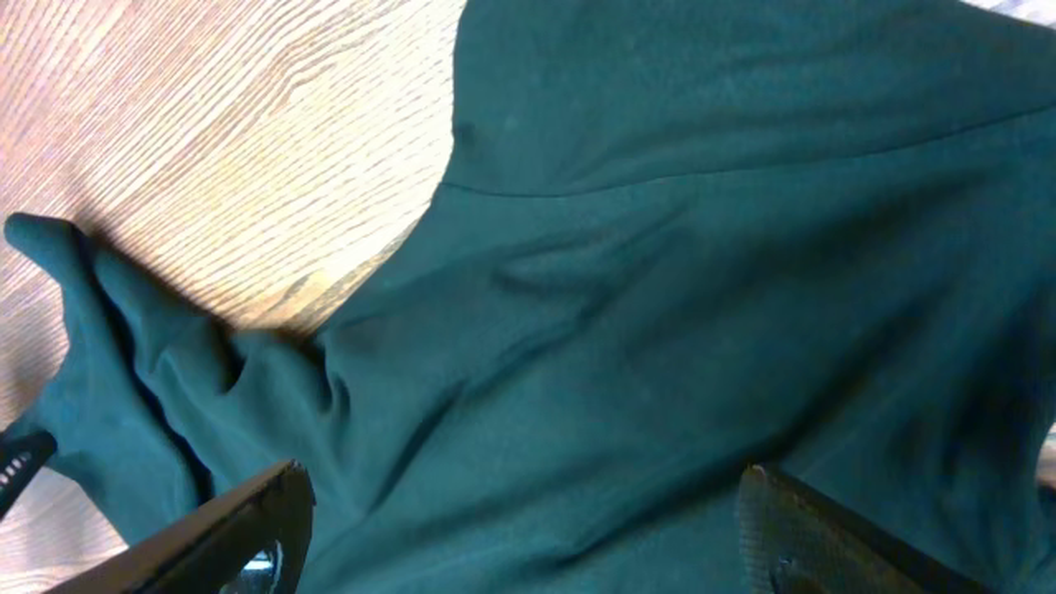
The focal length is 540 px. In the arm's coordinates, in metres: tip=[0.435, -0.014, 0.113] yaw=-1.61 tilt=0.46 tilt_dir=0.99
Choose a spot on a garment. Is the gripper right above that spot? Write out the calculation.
Garment: at (713, 281)
Spot straight below the gripper: (649, 330)
Gap right in the picture ≈ 0.022 m
Gap up in the picture ≈ 0.020 m
Picture right, in the arm's axes = (cos(yaw), sin(yaw)) = (cos(-1.61), sin(-1.61)) = (-0.039, -0.999)
Picture up, in the arm's axes = (-sin(yaw), cos(yaw)) = (0.999, -0.039)
Move = gap right · picture right + gap up · picture up = 0.022 · (-0.039, -0.999) + 0.020 · (0.999, -0.039) = (0.019, -0.023) m
Goal = tip + move = (0.435, -0.014) + (0.019, -0.023) = (0.454, -0.037) m
Length of the move = √(0.019² + (-0.023)²) = 0.030 m
Lined up (within 0.02 m)? 0.030 ≥ 0.02, so no
